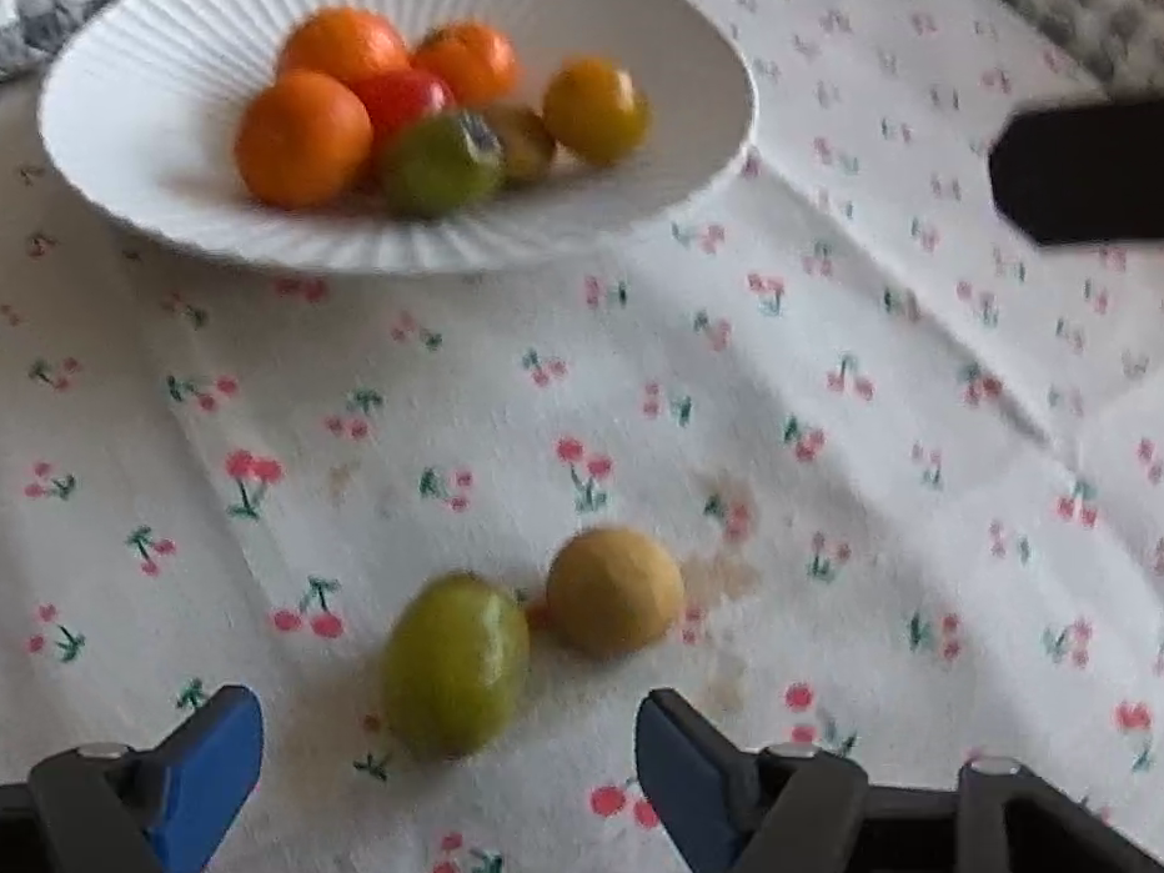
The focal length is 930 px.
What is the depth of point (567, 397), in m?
0.23
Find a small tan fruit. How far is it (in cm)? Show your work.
Pixel: (611, 586)
Edges: (546, 593), (683, 593)
Span in the image = 683 - 546 = 137 px
Real span ≈ 2.8 cm
Distance from the camera = focal length * real span / span in the image = 930 * 2.8 / 137 = 19.0 cm
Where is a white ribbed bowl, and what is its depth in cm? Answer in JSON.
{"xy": [146, 95], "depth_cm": 26.5}
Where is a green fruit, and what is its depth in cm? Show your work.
Pixel: (458, 653)
Edges: (455, 573), (455, 757)
Span in the image = 757 - 573 = 184 px
Real span ≈ 3.5 cm
Distance from the camera = focal length * real span / span in the image = 930 * 3.5 / 184 = 17.7 cm
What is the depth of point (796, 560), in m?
0.20
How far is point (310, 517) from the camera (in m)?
0.21
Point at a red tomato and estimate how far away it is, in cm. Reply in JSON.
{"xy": [396, 95], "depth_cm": 24.8}
